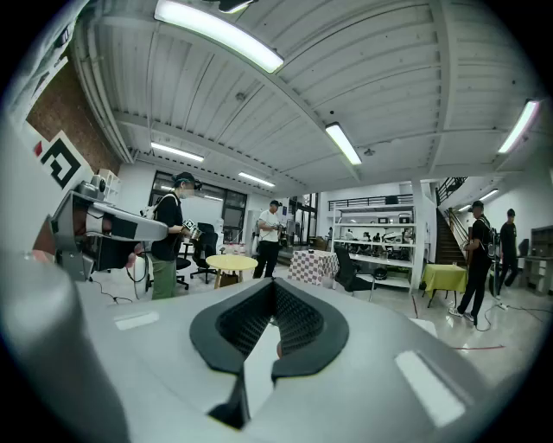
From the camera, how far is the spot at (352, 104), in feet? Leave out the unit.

4.4

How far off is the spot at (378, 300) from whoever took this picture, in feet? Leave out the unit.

5.8

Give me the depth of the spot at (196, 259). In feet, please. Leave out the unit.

7.3

